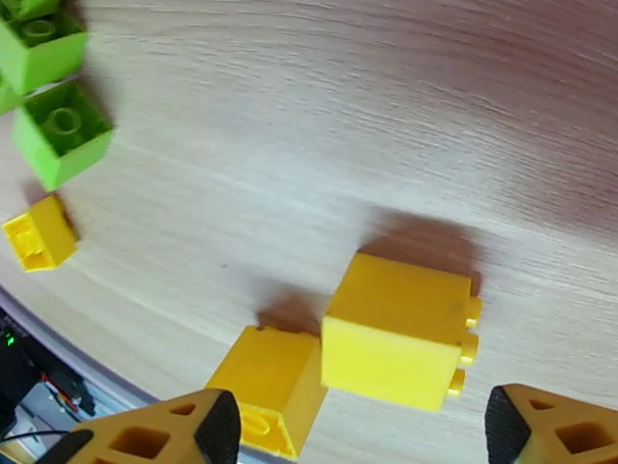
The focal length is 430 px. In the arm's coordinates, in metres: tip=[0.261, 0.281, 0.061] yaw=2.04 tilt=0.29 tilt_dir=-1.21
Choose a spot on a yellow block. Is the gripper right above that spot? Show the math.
Yellow block: pixel (400, 331)
Going straight down, the gripper lands at: (387, 346)
Gap right in the picture: about 0.002 m
Gap up in the picture: about 0.004 m
Picture right, in the arm's axes = (cos(yaw), sin(yaw)) = (cos(2.04), sin(2.04)) = (-0.452, 0.892)
Picture up, in the arm's axes = (-sin(yaw), cos(yaw)) = (-0.892, -0.452)
Move = gap right * picture right + gap up * picture up = 0.002 * (-0.452, 0.892) + 0.004 * (-0.892, -0.452) = (-0.004, 0.000) m
Target = tip + move = (0.261, 0.281) + (-0.004, 0.000) = (0.257, 0.281) m
Length of the move = sqrt((-0.004)^2 + 0.000^2) = 0.004 m
Lined up (within 0.02 m)? 0.004 < 0.02, so yes
